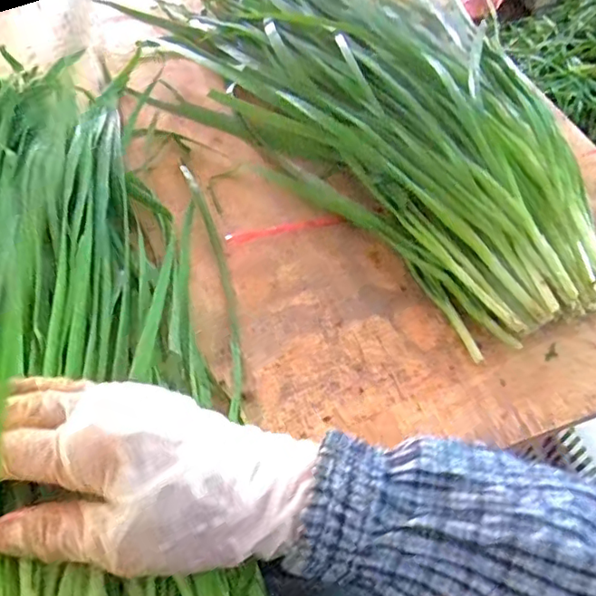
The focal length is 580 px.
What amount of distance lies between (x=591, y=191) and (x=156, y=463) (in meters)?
0.383

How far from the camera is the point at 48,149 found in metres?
0.388

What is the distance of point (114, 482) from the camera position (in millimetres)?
207

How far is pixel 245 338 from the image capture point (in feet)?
1.121

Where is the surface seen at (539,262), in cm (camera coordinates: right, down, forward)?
(14.1, -2.1, 33.5)

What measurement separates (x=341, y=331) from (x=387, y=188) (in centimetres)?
10.4

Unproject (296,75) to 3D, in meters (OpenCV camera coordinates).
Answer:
(-0.001, -0.169, 0.438)

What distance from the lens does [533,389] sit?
0.332 m

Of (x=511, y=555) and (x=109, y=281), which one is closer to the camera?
(x=511, y=555)

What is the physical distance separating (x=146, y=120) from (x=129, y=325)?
19.7 centimetres

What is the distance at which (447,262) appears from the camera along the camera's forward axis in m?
0.353

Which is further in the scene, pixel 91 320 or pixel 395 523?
pixel 91 320

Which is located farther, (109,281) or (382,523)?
(109,281)

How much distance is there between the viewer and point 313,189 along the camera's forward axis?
1.322 ft

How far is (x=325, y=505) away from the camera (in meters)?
0.210

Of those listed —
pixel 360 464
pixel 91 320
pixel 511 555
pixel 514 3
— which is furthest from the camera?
pixel 514 3

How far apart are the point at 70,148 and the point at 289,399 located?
0.740 feet

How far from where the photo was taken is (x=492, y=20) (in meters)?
1.578

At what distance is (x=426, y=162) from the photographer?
14.77 inches

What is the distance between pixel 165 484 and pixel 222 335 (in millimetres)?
142

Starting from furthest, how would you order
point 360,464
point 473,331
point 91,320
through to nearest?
point 473,331 > point 91,320 > point 360,464

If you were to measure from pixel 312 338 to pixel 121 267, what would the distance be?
11.8 centimetres

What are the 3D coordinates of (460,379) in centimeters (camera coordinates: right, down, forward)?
(9.5, 4.7, 33.6)
